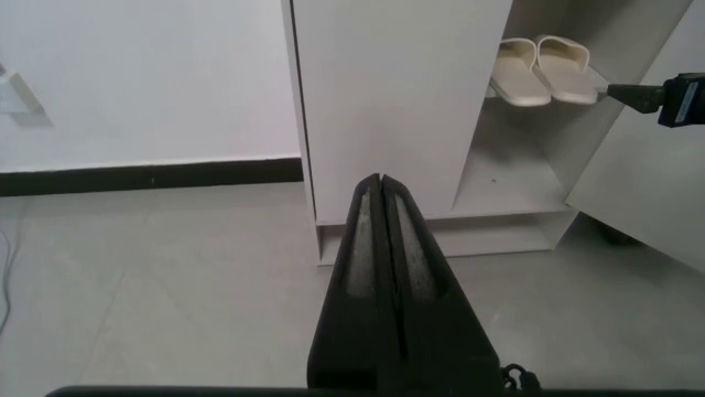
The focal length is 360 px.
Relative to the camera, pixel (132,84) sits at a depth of 66.7 centimetres.
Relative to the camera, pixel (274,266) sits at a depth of 70.5 centimetres.
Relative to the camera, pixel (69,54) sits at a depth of 62.4 centimetres.
